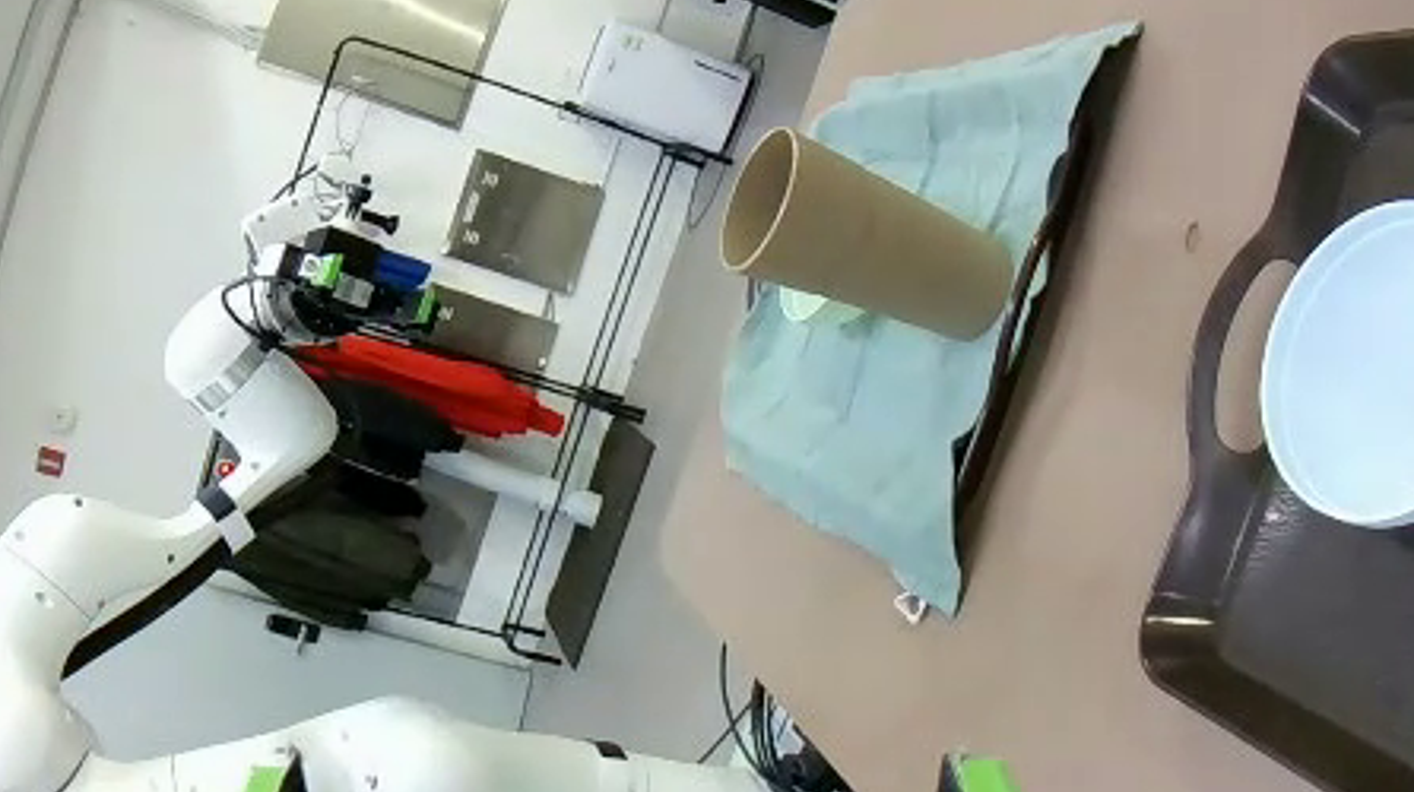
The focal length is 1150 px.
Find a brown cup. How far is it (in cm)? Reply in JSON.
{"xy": [819, 226], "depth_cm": 59.1}
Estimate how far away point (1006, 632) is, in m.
0.571
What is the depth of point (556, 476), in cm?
423.1
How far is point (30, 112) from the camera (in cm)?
344.6
